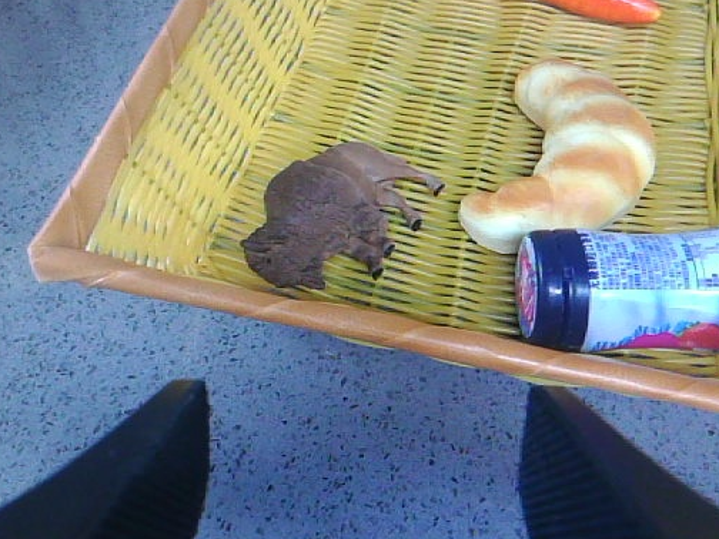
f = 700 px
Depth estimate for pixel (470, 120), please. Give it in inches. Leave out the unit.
13.9
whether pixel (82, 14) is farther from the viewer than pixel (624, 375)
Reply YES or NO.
YES
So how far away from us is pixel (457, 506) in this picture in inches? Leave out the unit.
10.3
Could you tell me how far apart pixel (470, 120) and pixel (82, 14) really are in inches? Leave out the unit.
8.9
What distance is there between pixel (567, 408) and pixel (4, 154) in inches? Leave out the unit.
12.9
